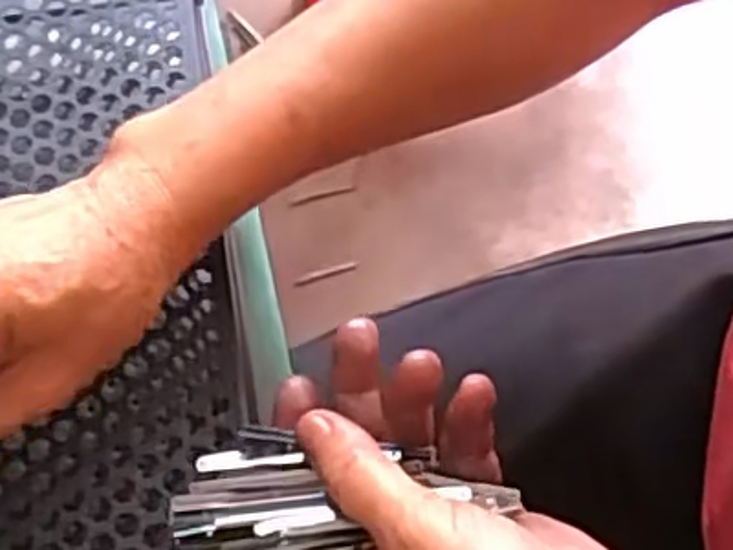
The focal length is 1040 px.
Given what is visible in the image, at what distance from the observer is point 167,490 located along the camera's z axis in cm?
35.9

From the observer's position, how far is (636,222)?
1.150 m

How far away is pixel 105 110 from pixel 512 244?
2.546 feet

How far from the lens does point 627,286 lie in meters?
0.486

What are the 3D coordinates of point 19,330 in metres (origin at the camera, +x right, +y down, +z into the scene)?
(-0.101, 0.016, 0.301)

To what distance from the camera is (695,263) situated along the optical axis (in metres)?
0.483

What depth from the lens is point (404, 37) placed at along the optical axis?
1.129 ft

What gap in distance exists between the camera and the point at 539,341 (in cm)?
47.9

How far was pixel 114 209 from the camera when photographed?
0.324 m

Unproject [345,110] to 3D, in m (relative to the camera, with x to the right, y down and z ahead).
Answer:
(-0.007, -0.055, 0.347)

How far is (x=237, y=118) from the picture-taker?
0.337 m

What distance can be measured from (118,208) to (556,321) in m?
0.233

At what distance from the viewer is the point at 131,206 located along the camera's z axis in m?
0.326

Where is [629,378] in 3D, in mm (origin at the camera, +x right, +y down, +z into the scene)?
(115, 45, 456)
